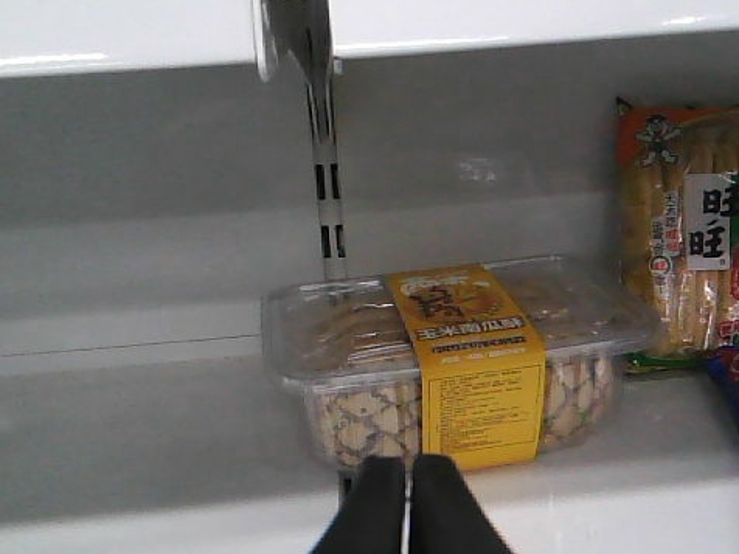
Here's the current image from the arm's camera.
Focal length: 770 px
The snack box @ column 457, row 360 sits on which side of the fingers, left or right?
Going by the photo, right.

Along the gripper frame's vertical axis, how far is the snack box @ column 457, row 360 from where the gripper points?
Move 0.107 m down.

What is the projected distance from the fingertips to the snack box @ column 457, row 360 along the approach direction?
It's 0.294 m.

